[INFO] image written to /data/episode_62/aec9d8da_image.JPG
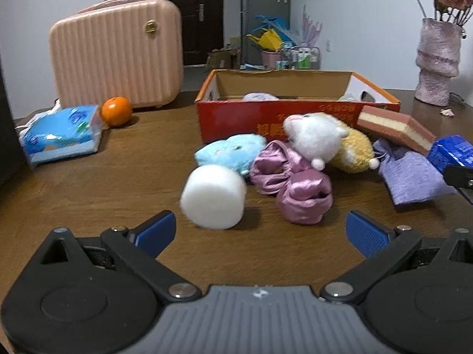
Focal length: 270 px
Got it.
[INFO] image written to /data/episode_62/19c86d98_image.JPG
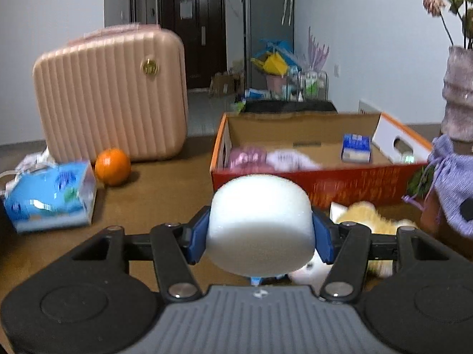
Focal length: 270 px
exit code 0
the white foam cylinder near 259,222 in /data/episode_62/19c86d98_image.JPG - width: 0.05 metres.
